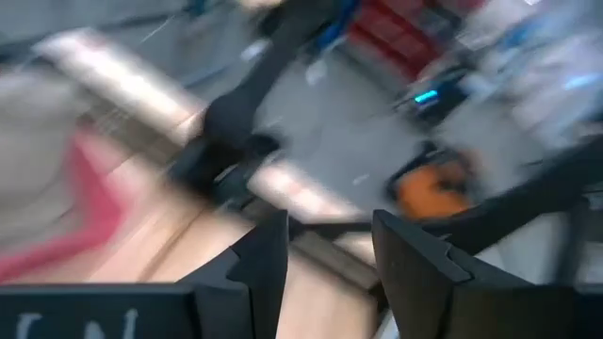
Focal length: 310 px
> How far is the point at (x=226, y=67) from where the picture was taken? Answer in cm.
I'd estimate 250.3 cm.
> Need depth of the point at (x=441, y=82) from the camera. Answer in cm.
That's 370.8 cm.
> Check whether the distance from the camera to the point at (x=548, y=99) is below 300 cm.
no
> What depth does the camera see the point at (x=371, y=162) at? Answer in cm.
That's 290.2 cm.
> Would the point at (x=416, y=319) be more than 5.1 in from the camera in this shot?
no
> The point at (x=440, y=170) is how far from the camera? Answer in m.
Looks like 2.282 m.
